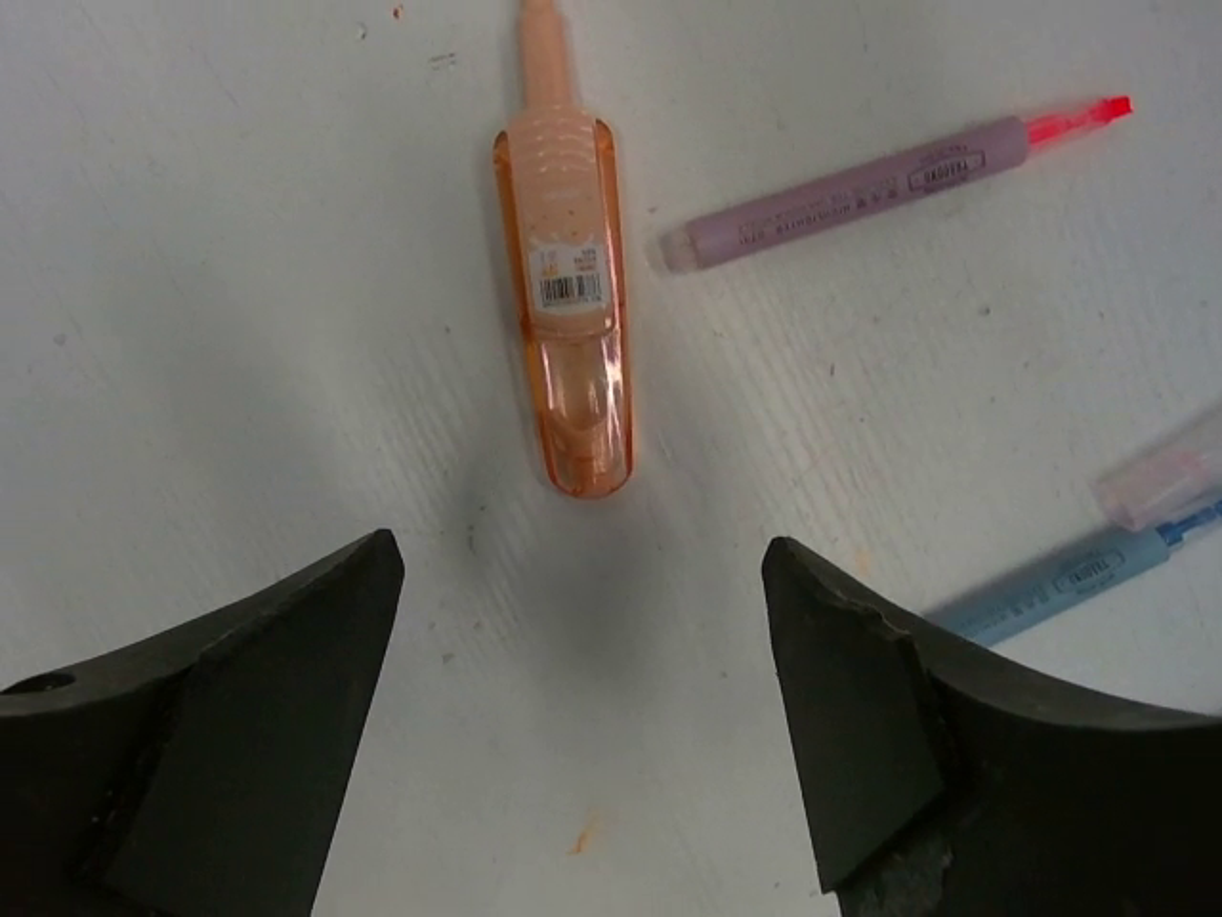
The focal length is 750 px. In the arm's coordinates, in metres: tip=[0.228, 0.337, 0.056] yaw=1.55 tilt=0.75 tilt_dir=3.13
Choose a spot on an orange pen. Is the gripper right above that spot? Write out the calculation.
Orange pen: pixel (554, 153)
Going straight down, the gripper lands at: (588, 515)
Gap right in the picture ≈ -0.007 m
Gap up in the picture ≈ 0.082 m
Picture right, in the arm's axes = (cos(yaw), sin(yaw)) = (cos(1.55), sin(1.55)) = (0.021, 1.000)
Picture up, in the arm's axes = (-sin(yaw), cos(yaw)) = (-1.000, 0.021)
Move = gap right × picture right + gap up × picture up = -0.007 × (0.021, 1.000) + 0.082 × (-1.000, 0.021) = (-0.082, -0.005) m
Target = tip + move = (0.228, 0.337) + (-0.082, -0.005) = (0.146, 0.332) m
Length of the move = √((-0.082)² + (-0.005)²) = 0.082 m
Lined up (within 0.02 m)? 0.082 ≥ 0.02, so no
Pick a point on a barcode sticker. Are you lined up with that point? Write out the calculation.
Barcode sticker: pixel (569, 281)
Going straight down, the gripper lands at: (588, 515)
Gap right in the picture ≈ -0.003 m
Gap up in the picture ≈ 0.055 m
Picture right, in the arm's axes = (cos(yaw), sin(yaw)) = (cos(1.55), sin(1.55)) = (0.021, 1.000)
Picture up, in the arm's axes = (-sin(yaw), cos(yaw)) = (-1.000, 0.021)
Move = gap right × picture right + gap up × picture up = -0.003 × (0.021, 1.000) + 0.055 × (-1.000, 0.021) = (-0.055, -0.002) m
Target = tip + move = (0.228, 0.337) + (-0.055, -0.002) = (0.173, 0.335) m
Length of the move = √((-0.055)² + (-0.002)²) = 0.055 m
Lined up (within 0.02 m)? 0.055 ≥ 0.02, so no
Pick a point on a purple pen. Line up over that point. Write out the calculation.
Purple pen: pixel (860, 191)
Going straight down, the gripper lands at: (588, 515)
Gap right in the picture ≈ 0.060 m
Gap up in the picture ≈ 0.075 m
Picture right, in the arm's axes = (cos(yaw), sin(yaw)) = (cos(1.55), sin(1.55)) = (0.021, 1.000)
Picture up, in the arm's axes = (-sin(yaw), cos(yaw)) = (-1.000, 0.021)
Move = gap right × picture right + gap up × picture up = 0.060 × (0.021, 1.000) + 0.075 × (-1.000, 0.021) = (-0.074, 0.062) m
Target = tip + move = (0.228, 0.337) + (-0.074, 0.062) = (0.154, 0.399) m
Length of the move = √((-0.074)² + 0.062²) = 0.097 m
Lined up already (within 0.02 m)? 0.097 ≥ 0.02, so no
